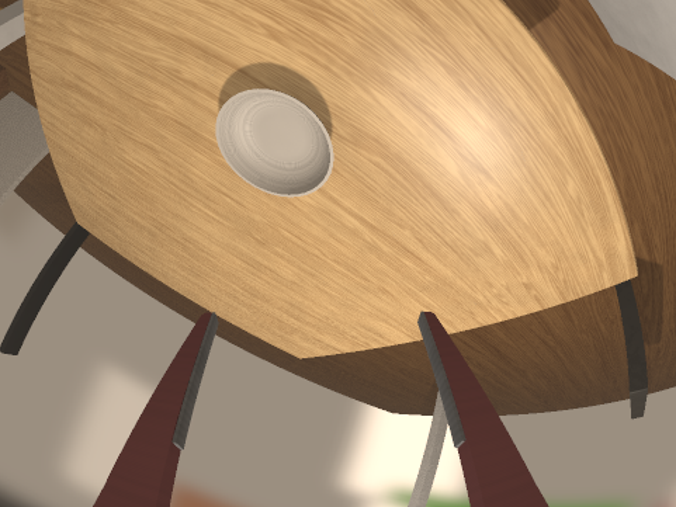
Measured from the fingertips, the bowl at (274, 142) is 22 centimeters away.
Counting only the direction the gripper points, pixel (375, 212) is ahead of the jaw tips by 21 centimeters.
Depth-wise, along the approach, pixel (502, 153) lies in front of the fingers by 15 centimeters.
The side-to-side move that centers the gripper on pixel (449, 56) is 9 centimeters right.
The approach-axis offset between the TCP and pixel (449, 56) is 14 centimeters.
